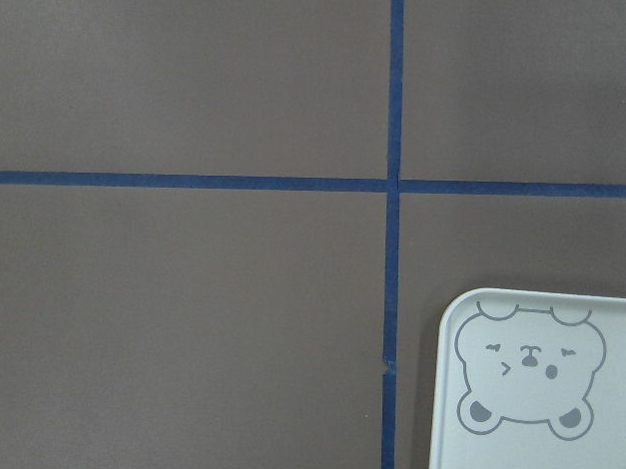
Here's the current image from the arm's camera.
**How far are the spot at pixel (447, 171) and the spot at pixel (68, 363) from each other in cm?**
32.2cm

**I need the actual distance from the spot at pixel (250, 114) to the spot at pixel (141, 421), not the on-screen one. (Unit: cm)**
24.7cm

**Depth estimate for the spot at pixel (68, 363), please. (Unit: cm)**
35.1cm

**Estimate the true distance between the spot at pixel (233, 185) and the spot at pixel (390, 459). (Unit: cm)**
23.9cm

**How far into the scene is the spot at pixel (447, 171), counting from the camera in cm?**
35.1cm

**please estimate depth for the spot at pixel (250, 114)
(Unit: cm)**
35.3cm

**I'd like the distance from the camera to the spot at pixel (471, 25). (Unit: cm)**
35.3cm

